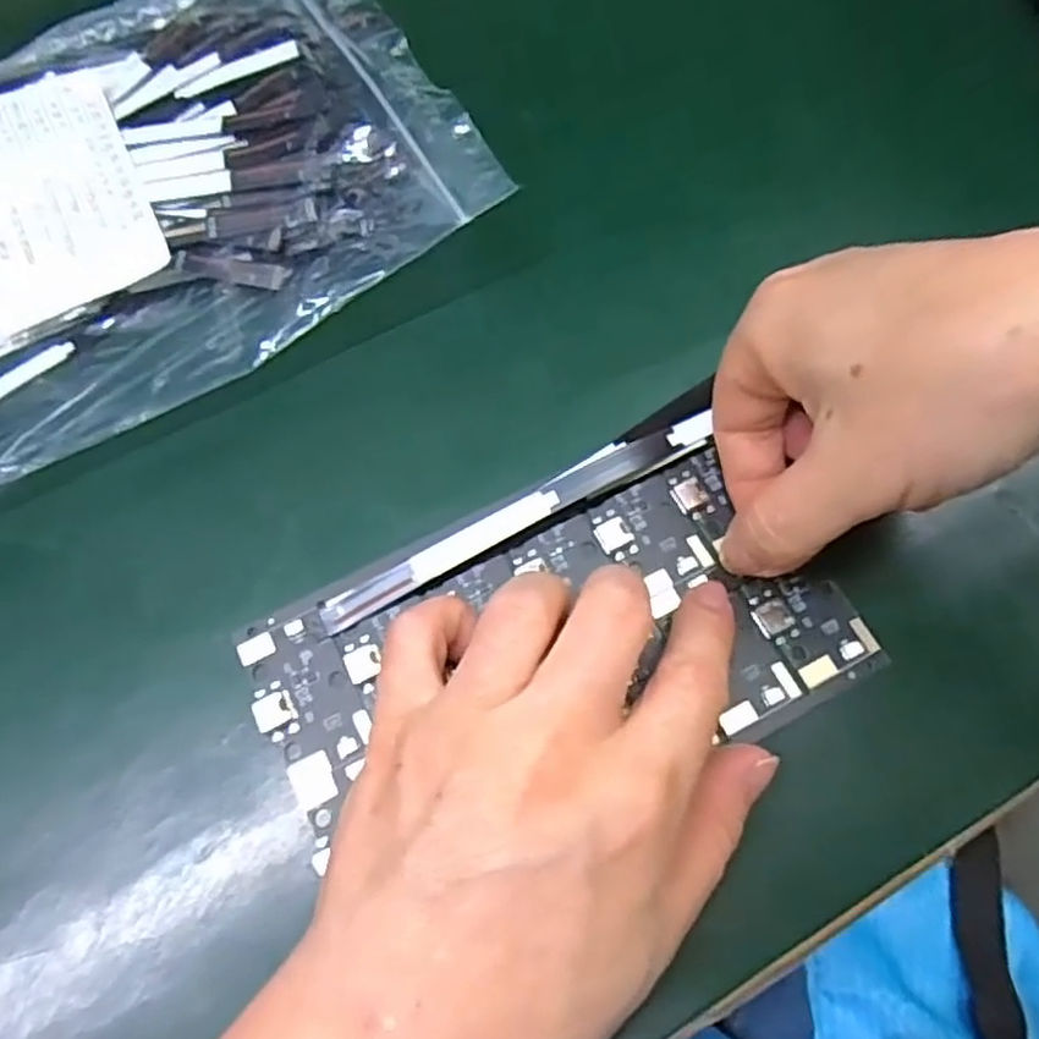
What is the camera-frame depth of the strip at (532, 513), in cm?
19.2
